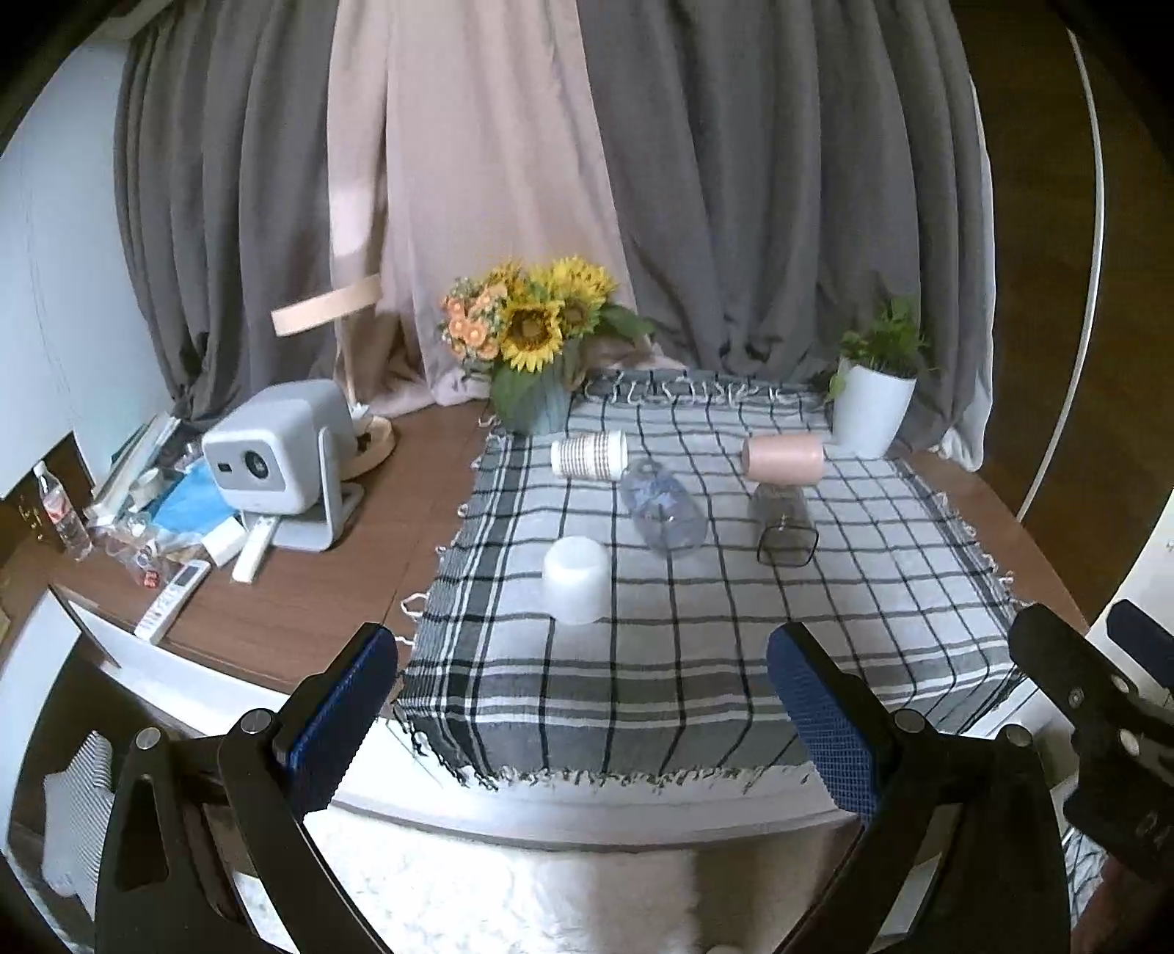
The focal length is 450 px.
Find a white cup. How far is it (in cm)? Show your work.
Location: (596, 455)
Endpoints: (551, 456), (627, 456)
Apparent span = 627 − 551 = 76 px
Physical span ≈ 9.9 cm
Depth = focal length × physical span ÷ apparent span = 450 × 9.9 ÷ 76 = 58.6 cm
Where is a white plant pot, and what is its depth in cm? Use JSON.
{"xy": [870, 409], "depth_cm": 58.9}
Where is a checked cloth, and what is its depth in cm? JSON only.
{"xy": [662, 690], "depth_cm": 35.1}
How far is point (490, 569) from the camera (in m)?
0.474
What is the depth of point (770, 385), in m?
0.775
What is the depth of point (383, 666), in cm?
9.5
